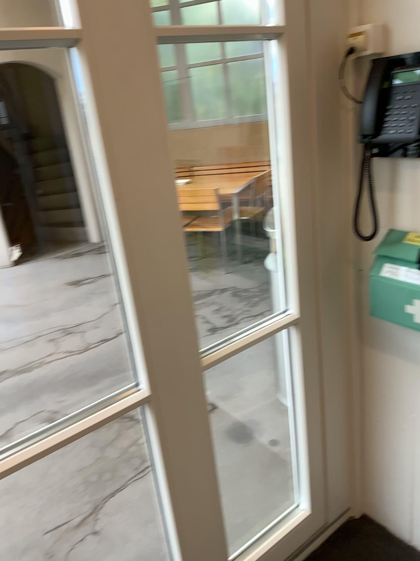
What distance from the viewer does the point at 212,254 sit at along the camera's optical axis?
2133 mm

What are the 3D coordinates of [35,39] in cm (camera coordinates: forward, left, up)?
(81, 30, 41)

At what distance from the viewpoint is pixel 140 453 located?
2291 millimetres

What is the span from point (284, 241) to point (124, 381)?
193cm

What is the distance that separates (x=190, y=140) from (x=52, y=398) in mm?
1778

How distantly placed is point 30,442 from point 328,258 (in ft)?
3.13

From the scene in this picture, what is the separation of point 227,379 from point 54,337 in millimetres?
1736

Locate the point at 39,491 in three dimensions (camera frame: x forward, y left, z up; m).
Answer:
(2.11, 0.77, -0.98)

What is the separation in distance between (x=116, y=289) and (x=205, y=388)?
96 centimetres

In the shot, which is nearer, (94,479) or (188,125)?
(188,125)

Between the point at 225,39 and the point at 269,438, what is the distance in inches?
69.4

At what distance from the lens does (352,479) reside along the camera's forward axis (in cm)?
177

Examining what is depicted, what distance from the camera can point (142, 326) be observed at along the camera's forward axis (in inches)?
41.7

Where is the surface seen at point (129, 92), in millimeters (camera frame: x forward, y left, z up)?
(930, 160, 364)

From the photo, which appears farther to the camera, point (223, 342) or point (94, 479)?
point (94, 479)

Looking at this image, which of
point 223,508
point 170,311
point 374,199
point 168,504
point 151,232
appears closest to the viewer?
point 151,232

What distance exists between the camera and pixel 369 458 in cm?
170

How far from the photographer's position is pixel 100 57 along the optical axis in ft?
2.89

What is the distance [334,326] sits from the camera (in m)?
1.53

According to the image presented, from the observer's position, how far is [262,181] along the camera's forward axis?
1.66m

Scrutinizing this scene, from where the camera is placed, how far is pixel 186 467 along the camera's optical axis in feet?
4.10

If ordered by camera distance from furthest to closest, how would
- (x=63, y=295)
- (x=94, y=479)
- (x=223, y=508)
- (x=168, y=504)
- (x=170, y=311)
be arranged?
(x=63, y=295) > (x=94, y=479) > (x=223, y=508) > (x=168, y=504) > (x=170, y=311)

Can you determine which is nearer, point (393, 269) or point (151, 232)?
point (151, 232)
